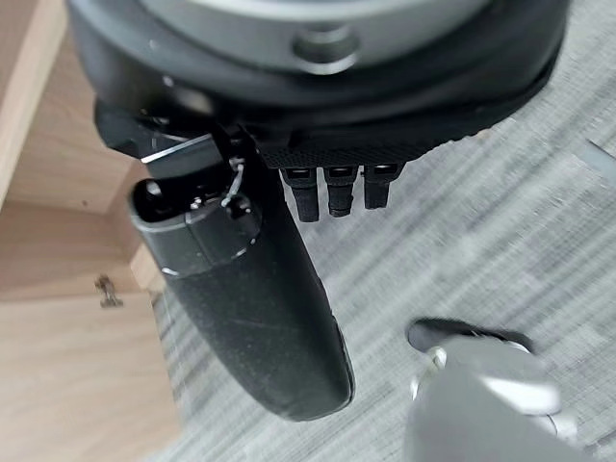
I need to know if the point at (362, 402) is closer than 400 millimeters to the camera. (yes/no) No.
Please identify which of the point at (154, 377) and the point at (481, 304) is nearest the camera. The point at (481, 304).
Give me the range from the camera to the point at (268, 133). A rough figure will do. 60 millimeters.
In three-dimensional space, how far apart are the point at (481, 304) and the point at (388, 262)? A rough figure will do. 175 millimeters.
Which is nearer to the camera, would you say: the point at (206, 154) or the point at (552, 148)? The point at (206, 154).
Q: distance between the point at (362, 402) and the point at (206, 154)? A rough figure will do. 667 millimeters.
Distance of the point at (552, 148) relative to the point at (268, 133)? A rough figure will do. 587 millimeters.
